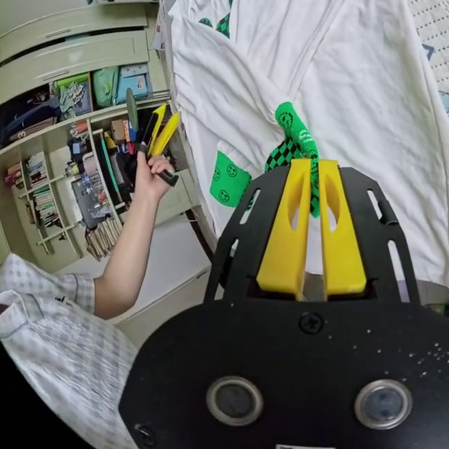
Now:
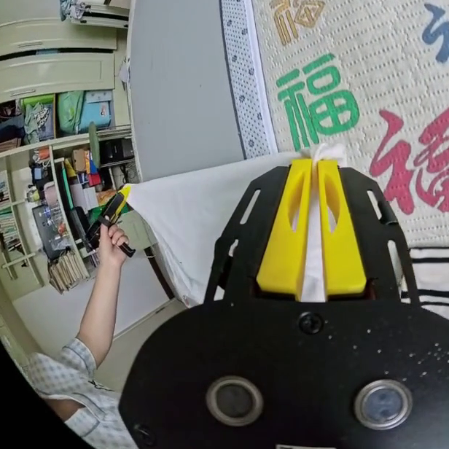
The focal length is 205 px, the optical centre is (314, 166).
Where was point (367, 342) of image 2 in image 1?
on the gripper
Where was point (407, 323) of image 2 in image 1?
on the gripper
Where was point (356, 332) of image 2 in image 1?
on the gripper
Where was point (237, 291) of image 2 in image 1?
on the gripper
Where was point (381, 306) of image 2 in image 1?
on the gripper
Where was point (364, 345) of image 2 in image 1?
on the gripper
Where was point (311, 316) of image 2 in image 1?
on the gripper
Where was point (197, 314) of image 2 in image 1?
on the gripper
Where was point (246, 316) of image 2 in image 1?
on the gripper
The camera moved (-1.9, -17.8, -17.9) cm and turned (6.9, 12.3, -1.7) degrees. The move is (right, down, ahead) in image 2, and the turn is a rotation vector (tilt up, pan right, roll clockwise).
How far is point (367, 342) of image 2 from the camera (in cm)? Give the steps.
Same point in image 1: it moves with the camera, so can't triangulate
Estimated depth: about 4.0 cm
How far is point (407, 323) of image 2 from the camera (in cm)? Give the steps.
Same point in image 1: it moves with the camera, so can't triangulate
Estimated depth: about 4.3 cm
